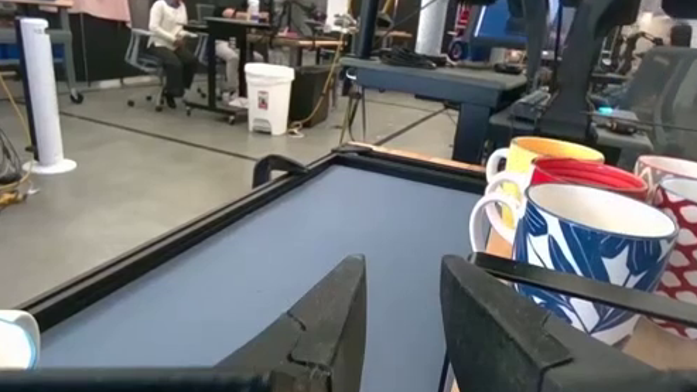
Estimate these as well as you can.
Find the depth of point (136, 217). (Unit: meters) No need to be exact.
2.2
Tell me how far into the scene point (258, 126) sits, measured from the camera. (Unit: meters) No need to be exact.
3.7
How far does point (252, 78) lie from the point of view of this shot in meters? No need to be exact.
3.5
What's the distance between point (395, 77) and point (252, 78) in meters? No need to be exact.
2.6
Figure out whether point (149, 265) or point (395, 77) is nearer the camera.
point (149, 265)
I'd like the distance from the camera to point (79, 181). (Unit: meters) No need to be exact.
2.5
